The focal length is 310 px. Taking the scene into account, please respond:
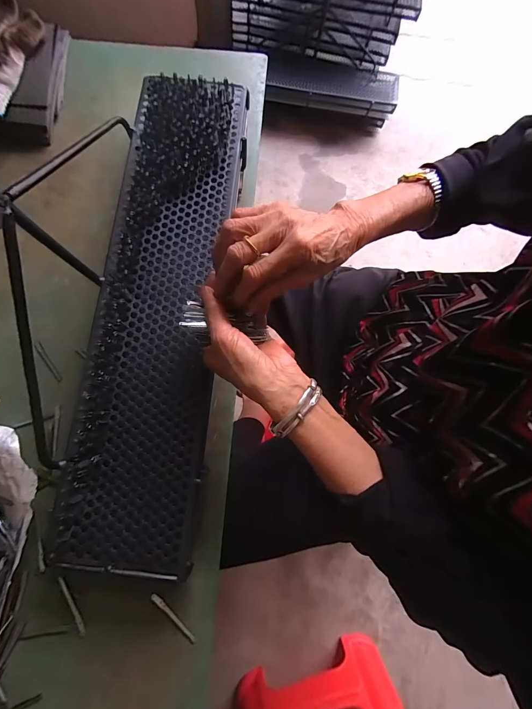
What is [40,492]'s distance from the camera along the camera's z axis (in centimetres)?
38.1

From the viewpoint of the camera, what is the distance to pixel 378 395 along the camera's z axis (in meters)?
0.367

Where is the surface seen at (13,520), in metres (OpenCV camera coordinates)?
(-0.300, 0.192, 0.367)

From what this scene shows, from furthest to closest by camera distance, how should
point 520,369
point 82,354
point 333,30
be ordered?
point 333,30
point 82,354
point 520,369

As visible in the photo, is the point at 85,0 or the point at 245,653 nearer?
the point at 245,653

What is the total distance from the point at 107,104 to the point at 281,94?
841 mm

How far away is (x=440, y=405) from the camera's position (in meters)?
0.303

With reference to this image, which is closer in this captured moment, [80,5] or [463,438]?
[463,438]

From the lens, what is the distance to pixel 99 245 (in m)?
0.432

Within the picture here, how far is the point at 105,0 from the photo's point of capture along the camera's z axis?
1.045 meters

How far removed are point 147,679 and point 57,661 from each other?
104 mm

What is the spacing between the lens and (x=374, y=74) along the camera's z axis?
42.88 inches

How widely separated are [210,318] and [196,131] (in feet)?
0.844

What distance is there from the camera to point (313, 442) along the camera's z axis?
0.278 metres

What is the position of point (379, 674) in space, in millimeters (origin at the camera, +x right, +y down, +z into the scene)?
(276, 794, 882)

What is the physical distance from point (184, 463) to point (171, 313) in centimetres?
16.7

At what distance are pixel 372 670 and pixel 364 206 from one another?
1108 millimetres

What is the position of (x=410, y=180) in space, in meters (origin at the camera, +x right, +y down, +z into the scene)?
(0.151, -0.187, 0.329)

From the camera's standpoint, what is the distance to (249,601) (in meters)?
0.949

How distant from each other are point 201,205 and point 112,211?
6.66 inches

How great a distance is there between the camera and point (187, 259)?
366 millimetres

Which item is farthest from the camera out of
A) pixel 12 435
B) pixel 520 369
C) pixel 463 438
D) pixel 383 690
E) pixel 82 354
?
pixel 383 690

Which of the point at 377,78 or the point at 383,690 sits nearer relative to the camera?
the point at 383,690
